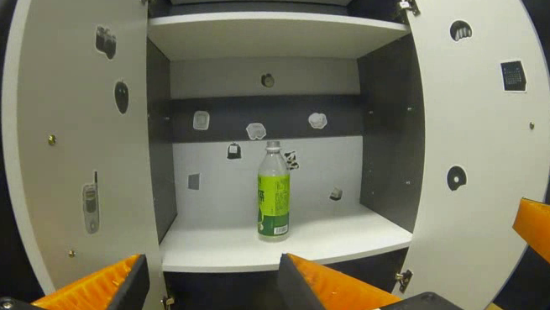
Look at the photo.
1. How far into the scene is pixel 50,222, counting from the camera?
4.8 inches
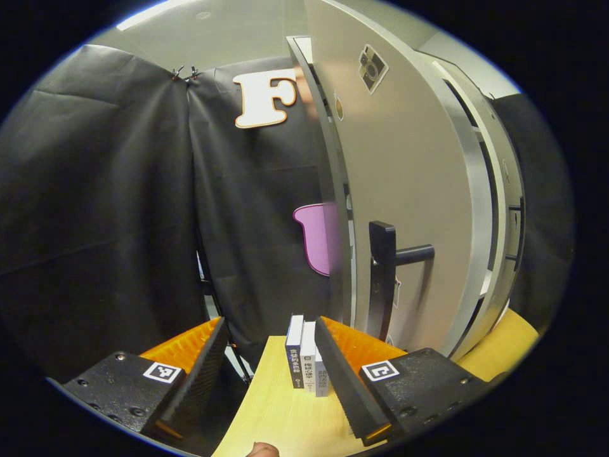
2. How far into the scene is pixel 250,119, counting from the camera?
23.1 inches
